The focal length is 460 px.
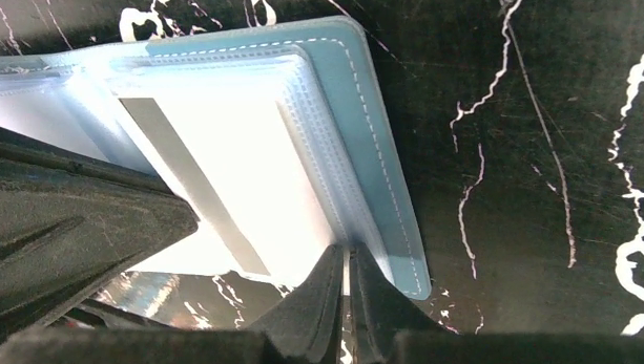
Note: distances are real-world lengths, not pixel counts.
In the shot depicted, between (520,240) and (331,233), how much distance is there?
0.06 meters

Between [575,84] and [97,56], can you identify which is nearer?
[575,84]

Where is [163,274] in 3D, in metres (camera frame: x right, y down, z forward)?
(-0.085, 0.050, 0.248)

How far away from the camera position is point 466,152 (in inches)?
4.39

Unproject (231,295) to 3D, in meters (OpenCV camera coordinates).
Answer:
(-0.045, 0.057, 0.231)

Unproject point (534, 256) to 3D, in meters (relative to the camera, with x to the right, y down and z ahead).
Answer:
(0.061, 0.021, 0.126)

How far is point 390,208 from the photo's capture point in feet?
0.44

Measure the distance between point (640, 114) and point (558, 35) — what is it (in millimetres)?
24

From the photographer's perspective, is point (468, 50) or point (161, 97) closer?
point (468, 50)

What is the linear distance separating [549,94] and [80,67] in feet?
0.43

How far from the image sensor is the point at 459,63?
0.10 metres

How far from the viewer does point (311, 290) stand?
10.0cm

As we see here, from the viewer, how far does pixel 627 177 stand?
0.10 meters

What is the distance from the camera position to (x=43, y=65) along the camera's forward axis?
151mm

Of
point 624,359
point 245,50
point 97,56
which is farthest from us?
point 97,56

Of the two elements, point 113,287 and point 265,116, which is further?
point 113,287

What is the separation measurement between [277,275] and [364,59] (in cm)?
9.8

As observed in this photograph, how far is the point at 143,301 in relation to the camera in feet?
0.98

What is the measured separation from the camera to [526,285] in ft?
0.44

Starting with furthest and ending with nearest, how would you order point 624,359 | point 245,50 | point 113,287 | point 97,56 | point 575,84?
point 113,287 > point 97,56 > point 245,50 > point 575,84 > point 624,359

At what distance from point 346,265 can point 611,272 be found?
0.07m

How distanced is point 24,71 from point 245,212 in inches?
3.39

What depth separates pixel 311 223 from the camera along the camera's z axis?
14.1 cm
